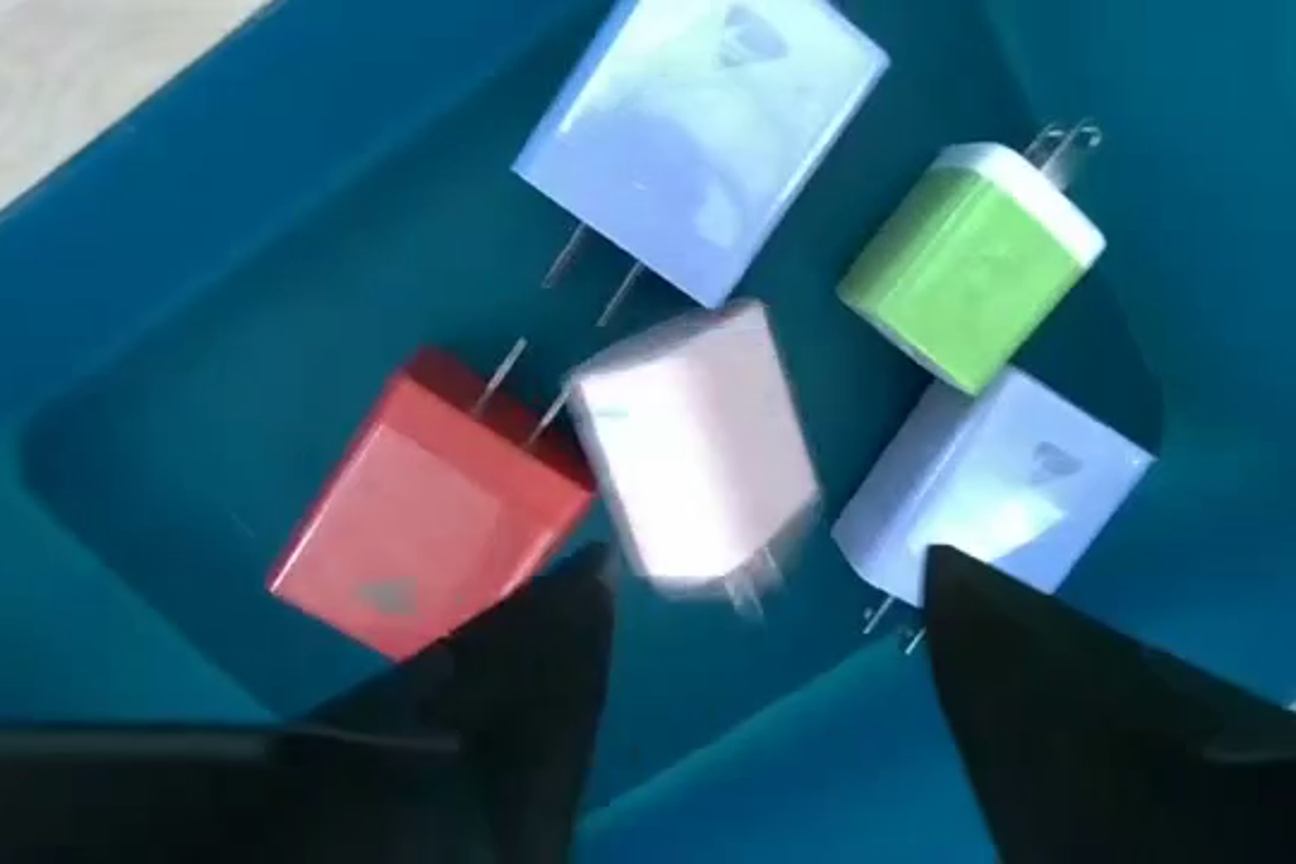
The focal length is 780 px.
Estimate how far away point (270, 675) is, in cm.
19.7
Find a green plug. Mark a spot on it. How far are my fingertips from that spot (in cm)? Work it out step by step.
Where the fingertips would meet: pixel (765, 575), depth ≈ 11.0 cm
Green plug: pixel (987, 243), depth ≈ 15.0 cm
Ahead = object depth − fingertip depth = 15.0 − 11.0 = 4.0 cm
Right of the fingertips ≈ 4.7 cm
Down from the fingertips ≈ -5.7 cm
Total distance = √(ahead² + right² + down²) = √(4.0² + 4.7² + (-5.7)²) = 8.4 cm
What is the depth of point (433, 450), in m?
0.152
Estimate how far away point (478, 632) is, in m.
0.076
